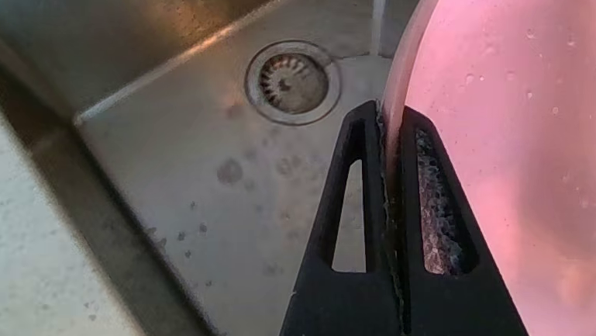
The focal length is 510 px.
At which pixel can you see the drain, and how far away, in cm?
[292, 83], 59.8 cm

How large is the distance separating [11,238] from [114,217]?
174mm

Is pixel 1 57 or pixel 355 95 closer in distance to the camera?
pixel 1 57

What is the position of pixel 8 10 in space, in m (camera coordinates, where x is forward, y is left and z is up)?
(0.419, 0.236, 0.129)

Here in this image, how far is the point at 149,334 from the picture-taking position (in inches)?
12.45

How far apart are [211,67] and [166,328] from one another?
12.85 inches

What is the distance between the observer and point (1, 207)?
325mm

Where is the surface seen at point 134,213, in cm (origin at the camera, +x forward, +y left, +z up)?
(53.7, 16.9, -4.7)

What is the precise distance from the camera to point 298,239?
538 millimetres

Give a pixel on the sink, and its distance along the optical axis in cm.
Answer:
[207,192], 54.9 cm

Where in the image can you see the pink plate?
[571, 129]

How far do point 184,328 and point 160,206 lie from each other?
14.7 centimetres

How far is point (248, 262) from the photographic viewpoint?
0.526 m

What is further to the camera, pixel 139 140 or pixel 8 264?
pixel 139 140

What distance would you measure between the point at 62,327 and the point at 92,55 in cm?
30.2

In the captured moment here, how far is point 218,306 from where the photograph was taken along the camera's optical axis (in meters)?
0.510

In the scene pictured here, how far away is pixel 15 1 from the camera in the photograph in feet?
1.363

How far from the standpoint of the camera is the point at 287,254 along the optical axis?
530 mm

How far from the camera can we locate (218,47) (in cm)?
60.7

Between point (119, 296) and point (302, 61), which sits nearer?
point (119, 296)
